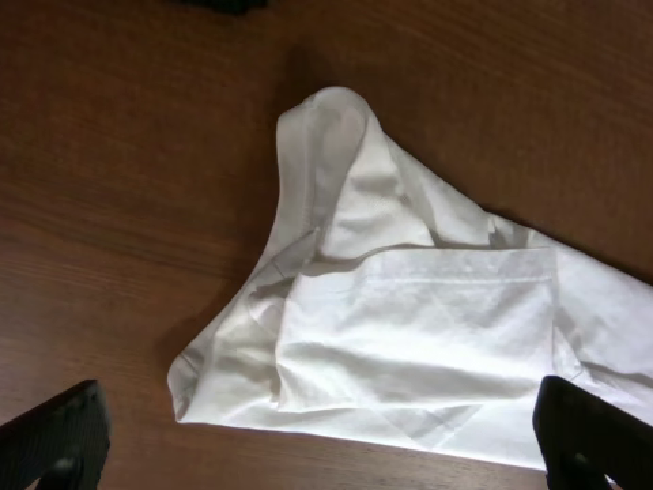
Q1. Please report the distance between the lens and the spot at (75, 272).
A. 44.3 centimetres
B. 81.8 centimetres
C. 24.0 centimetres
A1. C

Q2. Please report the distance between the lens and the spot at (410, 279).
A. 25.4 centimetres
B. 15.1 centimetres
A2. A

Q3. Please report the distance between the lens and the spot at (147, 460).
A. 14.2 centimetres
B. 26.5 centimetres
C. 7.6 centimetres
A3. B

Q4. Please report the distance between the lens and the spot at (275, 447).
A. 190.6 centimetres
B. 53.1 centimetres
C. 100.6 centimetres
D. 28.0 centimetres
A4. D

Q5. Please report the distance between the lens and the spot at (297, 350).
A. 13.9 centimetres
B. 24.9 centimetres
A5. B

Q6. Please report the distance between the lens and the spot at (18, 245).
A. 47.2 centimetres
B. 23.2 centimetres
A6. B

